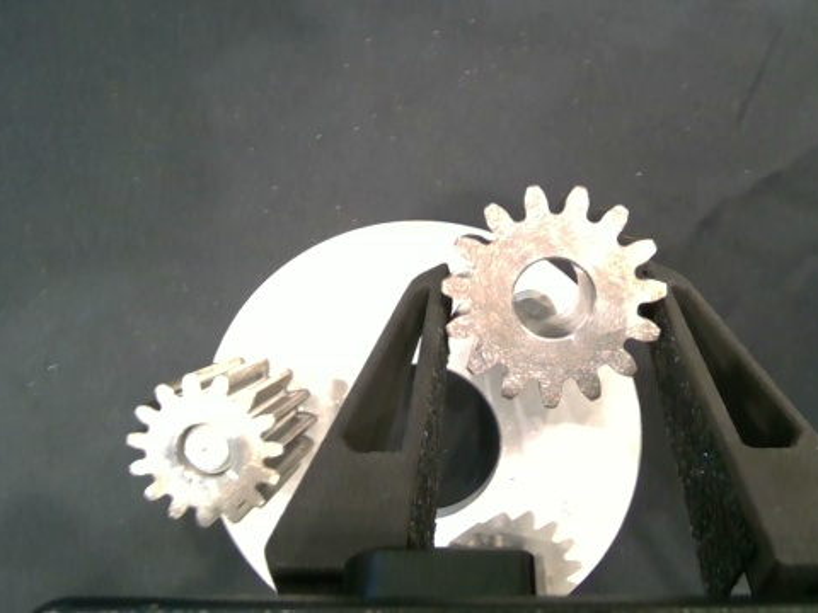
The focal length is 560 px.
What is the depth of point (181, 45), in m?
0.169
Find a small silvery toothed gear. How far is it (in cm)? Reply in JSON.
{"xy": [225, 445], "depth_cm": 14.6}
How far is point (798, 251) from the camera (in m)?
0.171
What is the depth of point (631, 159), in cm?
17.0
